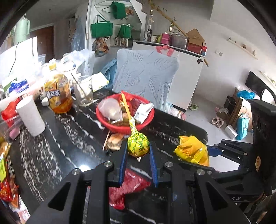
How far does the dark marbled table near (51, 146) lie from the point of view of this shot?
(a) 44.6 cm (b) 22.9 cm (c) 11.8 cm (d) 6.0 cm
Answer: b
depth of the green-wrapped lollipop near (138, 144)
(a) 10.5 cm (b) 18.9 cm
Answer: a
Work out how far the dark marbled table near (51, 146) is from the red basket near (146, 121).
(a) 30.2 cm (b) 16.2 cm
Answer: a
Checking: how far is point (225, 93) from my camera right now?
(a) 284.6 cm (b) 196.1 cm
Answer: b
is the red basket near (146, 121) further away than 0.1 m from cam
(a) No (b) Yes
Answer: b
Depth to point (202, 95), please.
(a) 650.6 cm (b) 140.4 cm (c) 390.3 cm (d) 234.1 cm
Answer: d
